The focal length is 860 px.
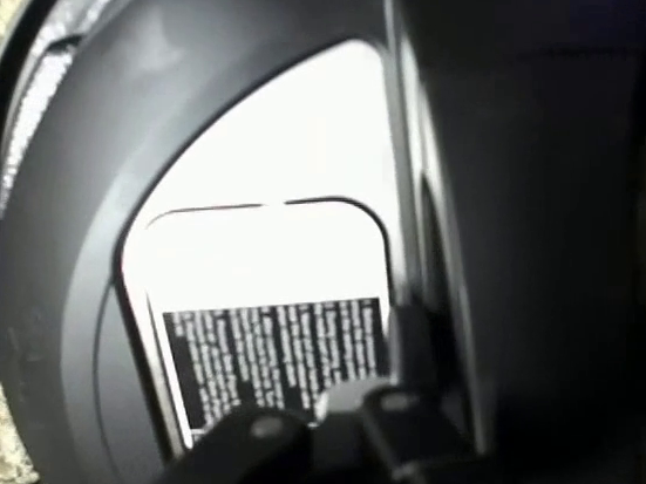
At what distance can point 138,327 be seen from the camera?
0.174 m

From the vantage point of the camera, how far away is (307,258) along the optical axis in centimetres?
16.5

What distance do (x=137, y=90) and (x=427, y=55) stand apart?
5.6 cm

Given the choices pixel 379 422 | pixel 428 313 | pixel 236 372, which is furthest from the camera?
pixel 236 372

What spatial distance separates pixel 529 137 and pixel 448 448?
0.053 m

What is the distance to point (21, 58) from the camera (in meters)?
0.211

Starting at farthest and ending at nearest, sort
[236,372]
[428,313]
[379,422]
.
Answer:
[236,372] → [428,313] → [379,422]

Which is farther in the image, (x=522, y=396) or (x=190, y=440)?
(x=190, y=440)

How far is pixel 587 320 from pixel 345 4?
0.069 meters

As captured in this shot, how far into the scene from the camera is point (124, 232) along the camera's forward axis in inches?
6.64

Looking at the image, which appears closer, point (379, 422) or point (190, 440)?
point (379, 422)

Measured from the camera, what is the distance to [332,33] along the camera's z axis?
15.3 centimetres

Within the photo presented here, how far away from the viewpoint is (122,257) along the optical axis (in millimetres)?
170

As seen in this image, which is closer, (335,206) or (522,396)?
(522,396)

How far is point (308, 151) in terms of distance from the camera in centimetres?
16.0

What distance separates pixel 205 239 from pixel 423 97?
0.053 metres

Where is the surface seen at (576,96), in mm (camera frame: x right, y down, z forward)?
(40, -23, 135)

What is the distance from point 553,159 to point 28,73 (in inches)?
5.13

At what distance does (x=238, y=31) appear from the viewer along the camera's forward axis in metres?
0.156

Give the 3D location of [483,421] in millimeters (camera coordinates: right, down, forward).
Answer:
(27, 30, 140)

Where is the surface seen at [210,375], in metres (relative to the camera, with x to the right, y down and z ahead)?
(-0.023, 0.027, 0.175)

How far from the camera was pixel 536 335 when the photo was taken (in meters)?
0.138

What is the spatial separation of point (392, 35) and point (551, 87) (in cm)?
3.0
